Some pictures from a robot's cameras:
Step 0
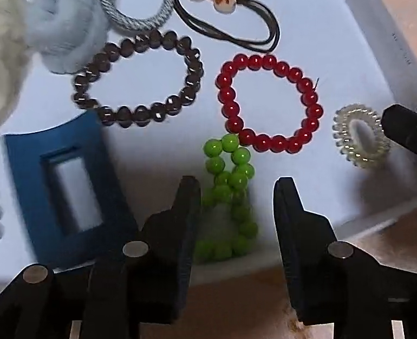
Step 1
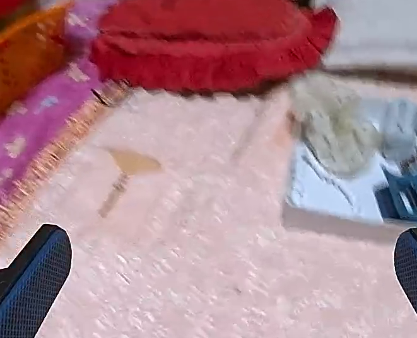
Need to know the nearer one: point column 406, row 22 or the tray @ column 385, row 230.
the tray @ column 385, row 230
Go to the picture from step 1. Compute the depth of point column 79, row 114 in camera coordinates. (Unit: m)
0.502 m
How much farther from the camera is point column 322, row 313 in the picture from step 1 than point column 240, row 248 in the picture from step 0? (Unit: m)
0.114 m
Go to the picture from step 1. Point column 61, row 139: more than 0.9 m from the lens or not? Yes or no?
no
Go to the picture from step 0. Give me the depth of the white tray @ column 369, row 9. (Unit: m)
0.216 m
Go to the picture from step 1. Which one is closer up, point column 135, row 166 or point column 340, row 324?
point column 340, row 324
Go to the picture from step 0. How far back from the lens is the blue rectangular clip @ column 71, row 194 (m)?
0.160 m
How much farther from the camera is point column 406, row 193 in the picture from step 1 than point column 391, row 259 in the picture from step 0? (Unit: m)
0.171 m
